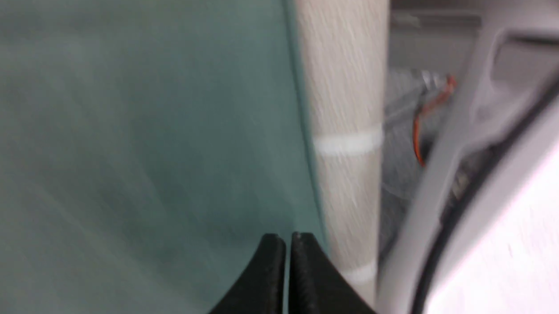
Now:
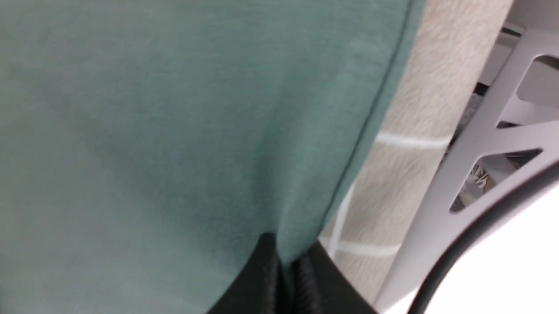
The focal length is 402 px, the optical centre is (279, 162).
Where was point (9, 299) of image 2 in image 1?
out of view
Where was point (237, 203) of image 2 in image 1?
[196, 245]
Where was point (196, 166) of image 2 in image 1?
[150, 216]
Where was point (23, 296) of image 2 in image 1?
out of view
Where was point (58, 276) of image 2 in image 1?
out of view
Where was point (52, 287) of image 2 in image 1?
out of view
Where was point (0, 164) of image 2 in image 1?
out of view
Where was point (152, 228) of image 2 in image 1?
[125, 287]
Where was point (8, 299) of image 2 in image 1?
out of view
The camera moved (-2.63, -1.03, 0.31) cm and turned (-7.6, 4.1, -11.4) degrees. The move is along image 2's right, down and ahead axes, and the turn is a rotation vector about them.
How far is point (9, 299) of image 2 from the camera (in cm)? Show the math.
Match in image 1: out of view, so can't triangulate
Depth ~ 15.4 cm
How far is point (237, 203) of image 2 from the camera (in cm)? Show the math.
Match in image 1: (196, 245)
Lens distortion: small
Corrected for the turn = (196, 245) rotated by (7.6, -4.1, 11.4) degrees = (158, 171)
Shift in x = 158 - 237 = -79 px
Pixels from centre = 158 - 279 = -121 px
Depth = (focal length * move right - pixels from centre * move ahead) / shift = (402 * (-2.63) - (-121) * 0.31) / (-79) = (-1057.26 - (-37.51)) / (-79) = -1019.75 / (-79) = 12.9 cm
